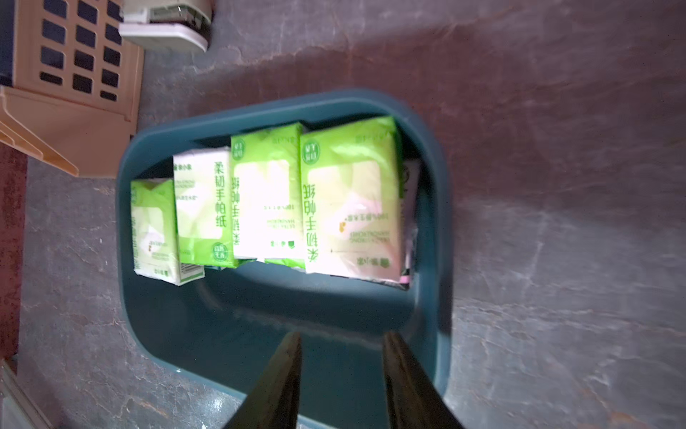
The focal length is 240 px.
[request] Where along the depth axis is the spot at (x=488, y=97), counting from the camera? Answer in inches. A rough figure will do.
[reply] ~6 inches
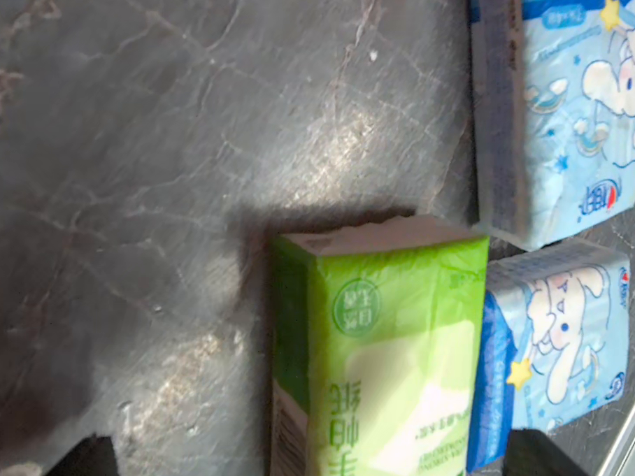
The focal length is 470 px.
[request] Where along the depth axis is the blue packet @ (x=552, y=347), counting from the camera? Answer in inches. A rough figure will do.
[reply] ~6 inches
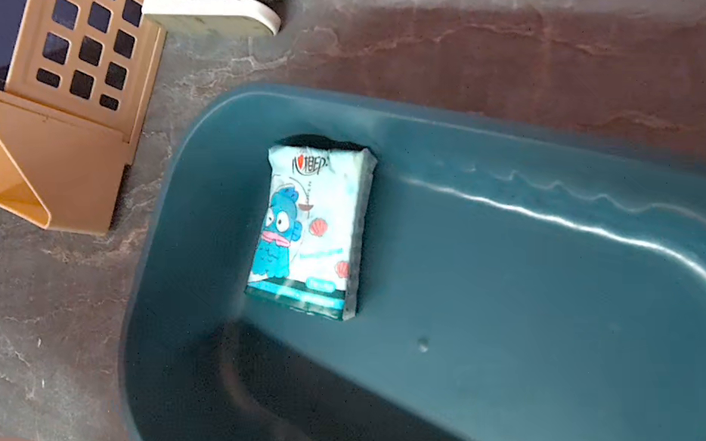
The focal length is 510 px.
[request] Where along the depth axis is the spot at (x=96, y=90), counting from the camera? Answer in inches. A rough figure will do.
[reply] ~13 inches
